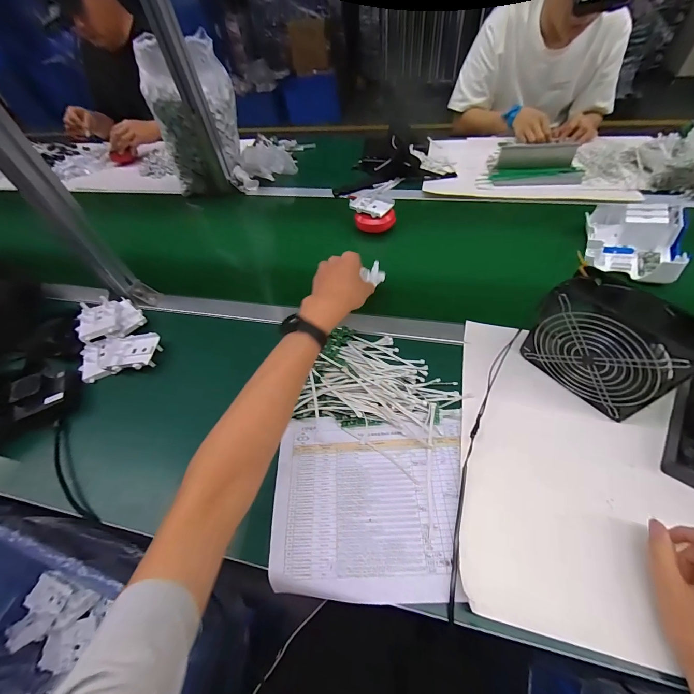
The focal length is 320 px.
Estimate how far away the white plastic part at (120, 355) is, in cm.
55.0
